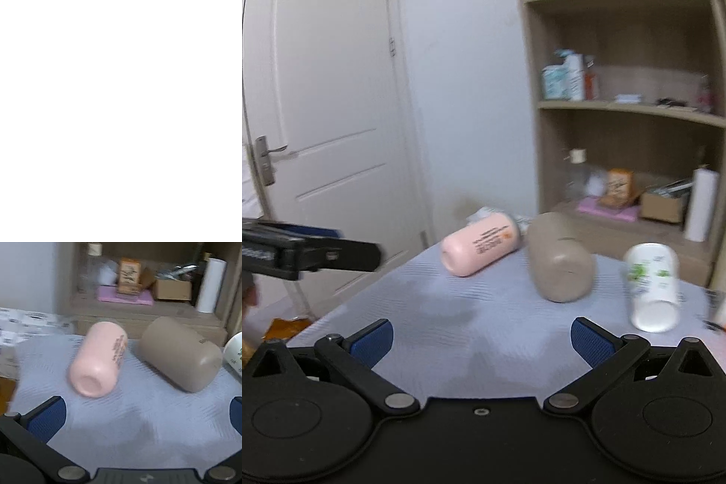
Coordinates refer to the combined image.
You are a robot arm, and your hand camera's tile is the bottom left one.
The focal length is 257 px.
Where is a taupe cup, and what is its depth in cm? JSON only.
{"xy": [181, 362], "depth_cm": 33.0}
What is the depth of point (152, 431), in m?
0.285
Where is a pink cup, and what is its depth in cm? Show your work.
Position in the image: (99, 363)
Edge pixels: (78, 349), (119, 369)
Apparent size = sqrt((119 - 78)**2 + (369 - 349)**2) = 46 px
Actual size ~ 5.7 cm
Depth = focal length * actual size / apparent size = 257 * 5.7 / 46 = 31.8 cm
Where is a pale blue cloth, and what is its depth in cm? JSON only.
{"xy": [142, 422], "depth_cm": 29.6}
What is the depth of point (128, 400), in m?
0.325
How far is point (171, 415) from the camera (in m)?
0.314
